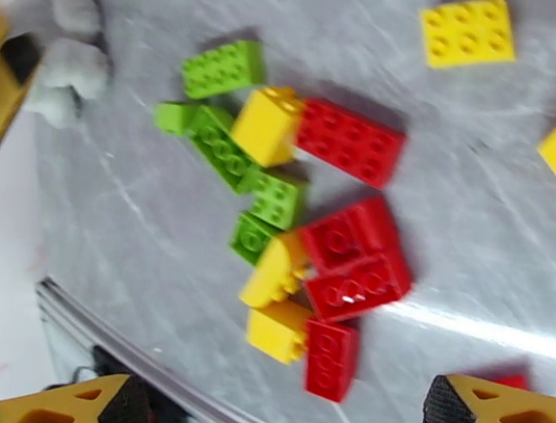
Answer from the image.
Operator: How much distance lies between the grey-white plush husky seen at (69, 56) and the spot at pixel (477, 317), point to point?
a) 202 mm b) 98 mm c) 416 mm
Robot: c
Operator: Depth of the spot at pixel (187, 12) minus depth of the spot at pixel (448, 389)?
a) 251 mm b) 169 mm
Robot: a
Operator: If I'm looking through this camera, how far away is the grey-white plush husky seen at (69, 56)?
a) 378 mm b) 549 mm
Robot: a
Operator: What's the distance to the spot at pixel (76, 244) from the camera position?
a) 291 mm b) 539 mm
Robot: b
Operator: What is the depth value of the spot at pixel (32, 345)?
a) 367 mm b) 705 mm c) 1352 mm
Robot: b
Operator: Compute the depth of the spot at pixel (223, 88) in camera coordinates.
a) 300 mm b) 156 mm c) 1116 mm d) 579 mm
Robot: a
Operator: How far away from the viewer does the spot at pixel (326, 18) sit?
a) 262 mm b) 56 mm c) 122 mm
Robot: a
